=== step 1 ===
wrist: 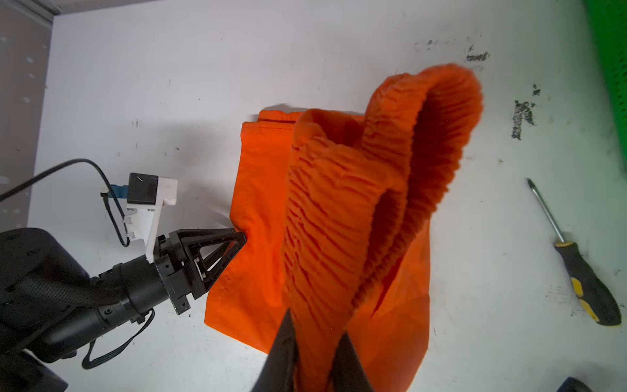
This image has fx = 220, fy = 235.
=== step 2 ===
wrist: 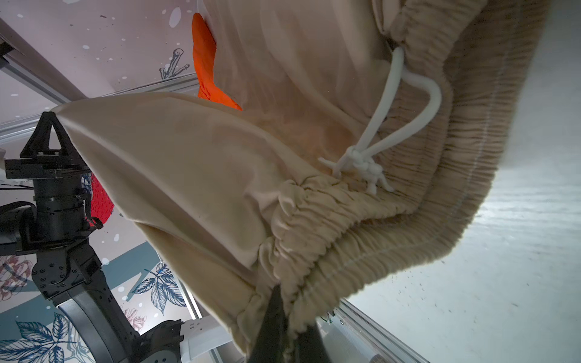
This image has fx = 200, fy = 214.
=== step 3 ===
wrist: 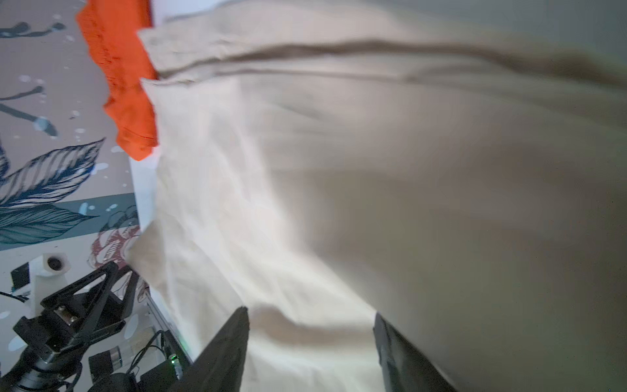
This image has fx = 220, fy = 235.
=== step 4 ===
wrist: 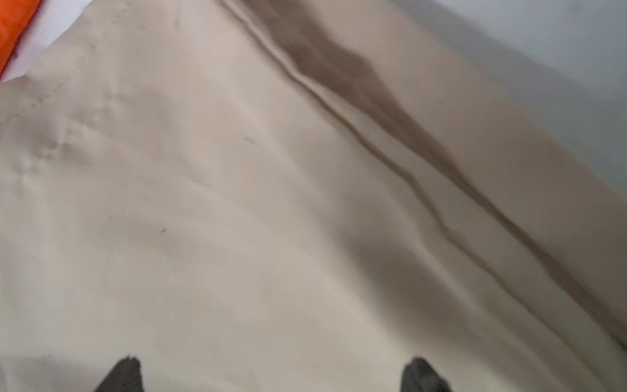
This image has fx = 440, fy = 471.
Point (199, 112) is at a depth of 6.3 in.
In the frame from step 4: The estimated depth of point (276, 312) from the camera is 6.0 in.
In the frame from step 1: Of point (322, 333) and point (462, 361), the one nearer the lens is point (322, 333).
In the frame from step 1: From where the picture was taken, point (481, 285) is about 10.6 in away.
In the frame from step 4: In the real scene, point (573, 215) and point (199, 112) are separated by 4.9 in, point to point.
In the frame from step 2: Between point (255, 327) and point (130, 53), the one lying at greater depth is point (130, 53).
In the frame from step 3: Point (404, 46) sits 3.5 in from the camera.
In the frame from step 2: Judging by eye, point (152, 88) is 29.7 in from the camera.
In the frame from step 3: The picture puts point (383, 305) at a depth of 4.6 in.
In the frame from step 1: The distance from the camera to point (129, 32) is 16.0 in.
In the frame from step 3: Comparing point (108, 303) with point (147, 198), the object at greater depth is point (147, 198).
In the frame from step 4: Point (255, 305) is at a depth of 6.1 in.
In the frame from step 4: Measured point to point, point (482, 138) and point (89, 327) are 6.1 in apart.
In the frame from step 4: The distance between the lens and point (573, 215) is 5.5 in.
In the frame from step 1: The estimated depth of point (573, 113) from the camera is 10.4 in.
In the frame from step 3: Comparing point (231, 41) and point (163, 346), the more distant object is point (163, 346).
